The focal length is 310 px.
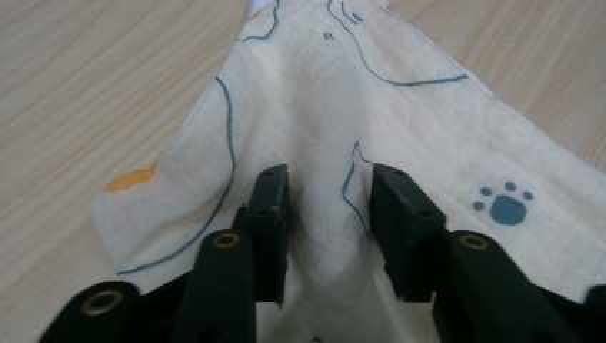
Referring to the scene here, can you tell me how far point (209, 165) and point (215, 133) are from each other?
0.036 feet

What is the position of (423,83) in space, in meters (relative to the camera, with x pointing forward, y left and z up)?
(0.114, -0.044, 0.032)

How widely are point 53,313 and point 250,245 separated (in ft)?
0.31

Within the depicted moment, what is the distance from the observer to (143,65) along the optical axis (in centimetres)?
15.0

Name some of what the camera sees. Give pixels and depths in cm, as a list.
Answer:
- cloth (322, 92): 10.4 cm

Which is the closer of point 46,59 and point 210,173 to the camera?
point 210,173

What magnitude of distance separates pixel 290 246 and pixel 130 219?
0.163 feet

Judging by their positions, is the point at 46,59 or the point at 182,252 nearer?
the point at 182,252

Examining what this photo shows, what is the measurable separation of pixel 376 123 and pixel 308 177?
32 mm

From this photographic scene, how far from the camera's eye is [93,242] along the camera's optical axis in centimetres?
11.8

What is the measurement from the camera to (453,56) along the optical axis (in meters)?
0.14

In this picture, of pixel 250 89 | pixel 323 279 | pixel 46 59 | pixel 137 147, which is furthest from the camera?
pixel 46 59

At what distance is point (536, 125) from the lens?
5.10 inches

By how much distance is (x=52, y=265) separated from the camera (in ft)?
0.38

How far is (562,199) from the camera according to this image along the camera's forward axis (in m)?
0.10

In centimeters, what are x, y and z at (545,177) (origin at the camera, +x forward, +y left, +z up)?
(10.0, -7.9, -0.2)

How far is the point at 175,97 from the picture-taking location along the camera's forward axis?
142mm

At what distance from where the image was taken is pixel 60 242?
0.12 m
